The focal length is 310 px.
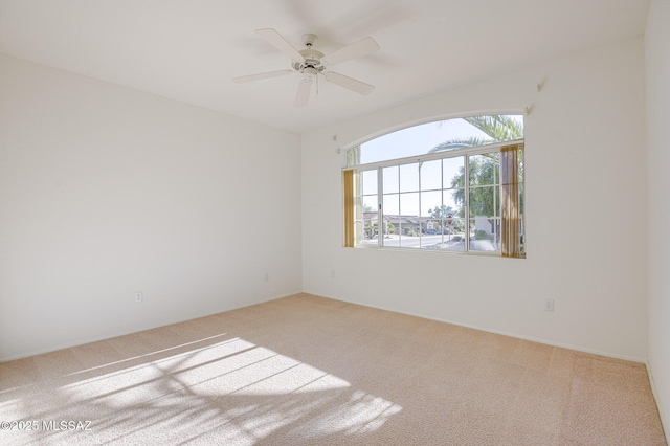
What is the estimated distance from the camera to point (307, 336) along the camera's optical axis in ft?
11.1

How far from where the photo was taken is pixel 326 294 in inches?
202

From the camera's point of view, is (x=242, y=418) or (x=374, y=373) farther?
(x=374, y=373)

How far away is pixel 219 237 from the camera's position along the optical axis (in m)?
4.37

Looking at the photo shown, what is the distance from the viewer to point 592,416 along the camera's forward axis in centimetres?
198

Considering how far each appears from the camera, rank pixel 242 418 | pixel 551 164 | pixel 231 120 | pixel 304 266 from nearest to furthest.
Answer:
pixel 242 418 → pixel 551 164 → pixel 231 120 → pixel 304 266

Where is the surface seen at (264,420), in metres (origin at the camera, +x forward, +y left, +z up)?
(1.96, 0.44, -1.24)

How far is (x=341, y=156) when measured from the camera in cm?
492

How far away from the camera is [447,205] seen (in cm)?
393

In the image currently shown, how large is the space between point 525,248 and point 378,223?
195 cm

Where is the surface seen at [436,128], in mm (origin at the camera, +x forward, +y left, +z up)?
(4020, -1300, 1220)

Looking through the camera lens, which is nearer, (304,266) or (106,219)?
(106,219)

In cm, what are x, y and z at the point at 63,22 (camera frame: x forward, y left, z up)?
(238, 207, 153)

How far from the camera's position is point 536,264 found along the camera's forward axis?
315cm

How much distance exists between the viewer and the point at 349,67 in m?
3.10

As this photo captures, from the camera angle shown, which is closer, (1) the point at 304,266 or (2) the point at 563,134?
(2) the point at 563,134

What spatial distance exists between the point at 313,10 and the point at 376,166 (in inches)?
101

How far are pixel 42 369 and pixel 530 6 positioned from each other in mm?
4820

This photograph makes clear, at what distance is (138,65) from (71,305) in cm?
248

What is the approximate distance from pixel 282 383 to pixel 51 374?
6.34ft

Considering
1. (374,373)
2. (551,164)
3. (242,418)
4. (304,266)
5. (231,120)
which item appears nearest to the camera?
(242,418)

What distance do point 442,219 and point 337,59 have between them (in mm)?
2387

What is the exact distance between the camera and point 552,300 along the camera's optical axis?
306 centimetres
